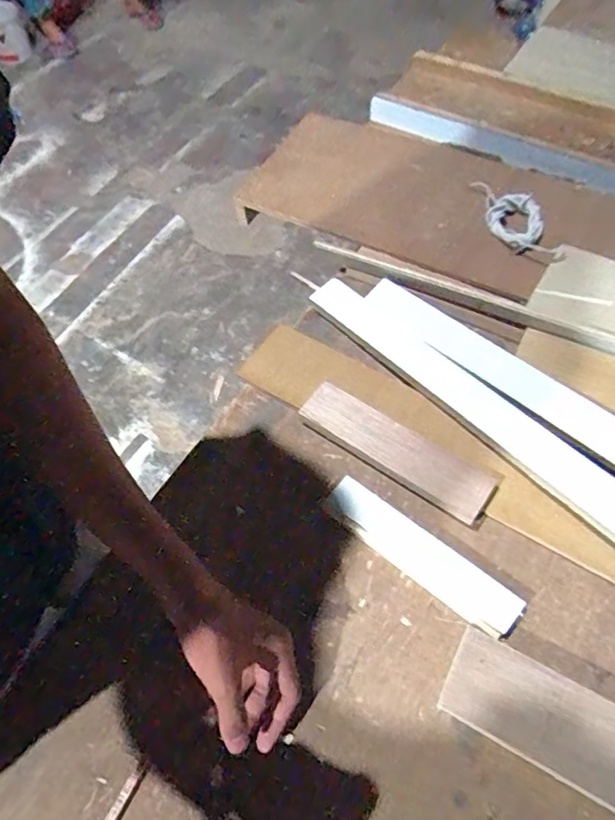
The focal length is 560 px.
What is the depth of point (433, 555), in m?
0.526
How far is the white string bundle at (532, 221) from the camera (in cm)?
72.7
